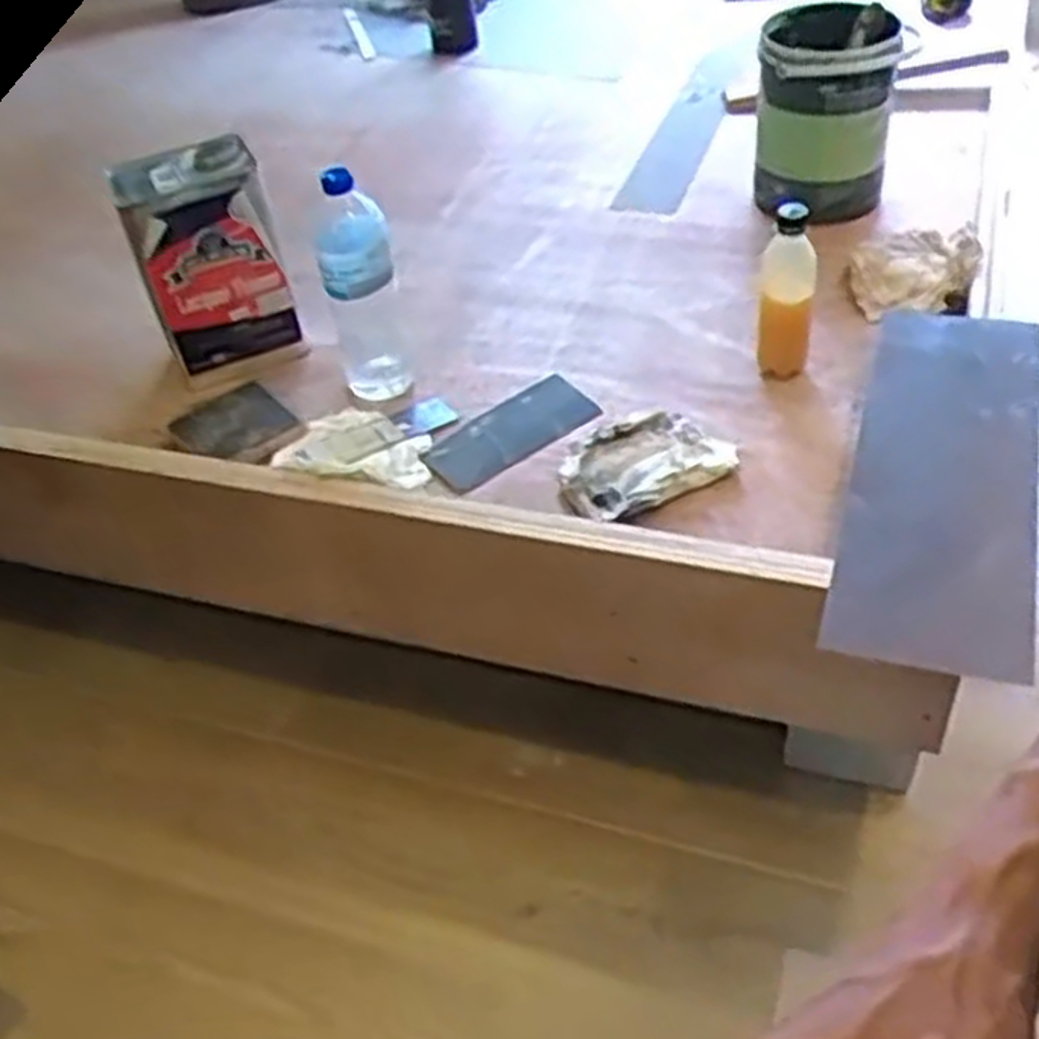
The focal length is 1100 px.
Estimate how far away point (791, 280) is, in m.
1.114
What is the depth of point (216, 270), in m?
1.126
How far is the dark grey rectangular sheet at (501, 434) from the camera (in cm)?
115.0
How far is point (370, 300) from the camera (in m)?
1.094
